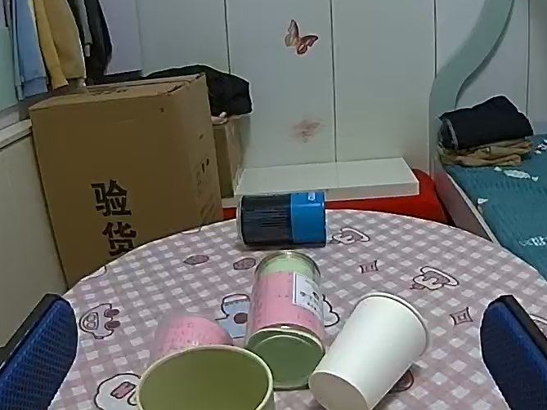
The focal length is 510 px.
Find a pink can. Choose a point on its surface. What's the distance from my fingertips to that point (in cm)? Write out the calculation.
Where the fingertips would meet: pixel (279, 297), depth ≈ 12.9 cm
Pink can: pixel (286, 285), depth ≈ 43.4 cm
Forward = object depth - fingertip depth = 43.4 - 12.9 = 30.5 cm
Right of the fingertips ≈ 0.9 cm
Down from the fingertips ≈ 7.5 cm
Straight-line distance = sqrt(forward^2 + right^2 + down^2) = sqrt(30.5^2 + 0.9^2 + 7.5^2) = 31.4 cm
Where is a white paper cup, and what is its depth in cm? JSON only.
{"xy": [382, 336], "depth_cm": 36.1}
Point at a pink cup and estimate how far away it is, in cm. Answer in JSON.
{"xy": [182, 329], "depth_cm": 39.3}
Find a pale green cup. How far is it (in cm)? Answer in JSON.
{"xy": [204, 399], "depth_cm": 29.9}
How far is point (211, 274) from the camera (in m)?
0.603
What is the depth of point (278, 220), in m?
0.631
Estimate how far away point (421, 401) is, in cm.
35.8
